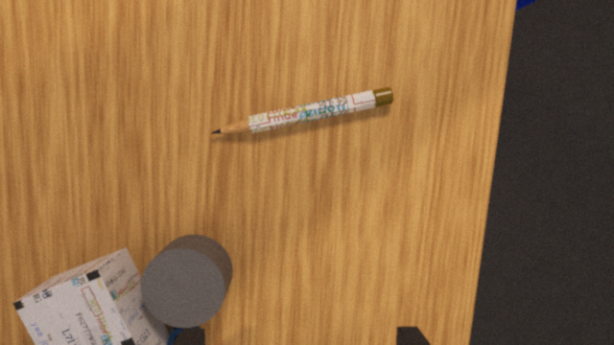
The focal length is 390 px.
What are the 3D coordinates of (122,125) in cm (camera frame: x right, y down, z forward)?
(-11.6, -3.0, 24.7)

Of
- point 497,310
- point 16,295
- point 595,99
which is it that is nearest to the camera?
point 16,295

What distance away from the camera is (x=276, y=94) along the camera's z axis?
0.804 ft

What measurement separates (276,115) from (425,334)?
181 mm

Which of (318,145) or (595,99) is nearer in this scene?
(318,145)

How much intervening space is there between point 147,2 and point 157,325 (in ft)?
0.67

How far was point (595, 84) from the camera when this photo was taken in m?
1.08

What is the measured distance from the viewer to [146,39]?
9.42 inches

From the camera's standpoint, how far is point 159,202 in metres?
0.25

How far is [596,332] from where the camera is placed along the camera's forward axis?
118.5 cm

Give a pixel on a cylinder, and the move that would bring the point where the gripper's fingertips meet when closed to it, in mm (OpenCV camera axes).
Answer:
[187,281], offset (-69, -1, 76)

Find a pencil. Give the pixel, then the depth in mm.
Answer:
(311, 111), 237 mm

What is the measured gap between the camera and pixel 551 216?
1.13 m

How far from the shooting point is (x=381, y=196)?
0.26 meters

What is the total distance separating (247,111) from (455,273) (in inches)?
6.86

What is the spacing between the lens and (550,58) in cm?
106.4

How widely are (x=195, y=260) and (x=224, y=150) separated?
0.07 m

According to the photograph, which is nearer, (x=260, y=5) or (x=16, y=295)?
(x=260, y=5)

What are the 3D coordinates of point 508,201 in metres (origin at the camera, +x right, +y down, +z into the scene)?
(0.577, 0.084, 1.121)
